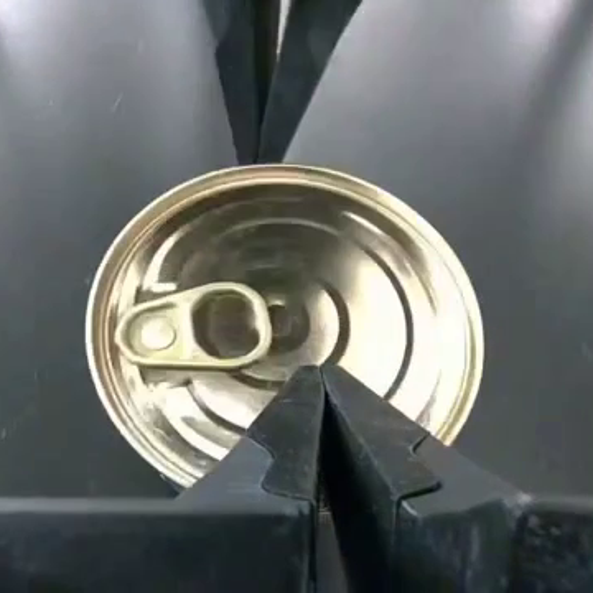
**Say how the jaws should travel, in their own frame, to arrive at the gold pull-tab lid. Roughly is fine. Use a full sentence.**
The move is 35 millimetres left, 9 millimetres up and 9 millimetres forward.

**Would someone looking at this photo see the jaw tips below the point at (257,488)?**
No.

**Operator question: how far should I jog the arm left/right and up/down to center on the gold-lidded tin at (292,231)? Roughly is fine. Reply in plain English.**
6 millimetres left and 28 millimetres up to line up with the gold-lidded tin.

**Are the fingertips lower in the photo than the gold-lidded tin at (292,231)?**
Yes.

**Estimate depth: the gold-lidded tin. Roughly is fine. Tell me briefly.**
Depth: 127 millimetres.

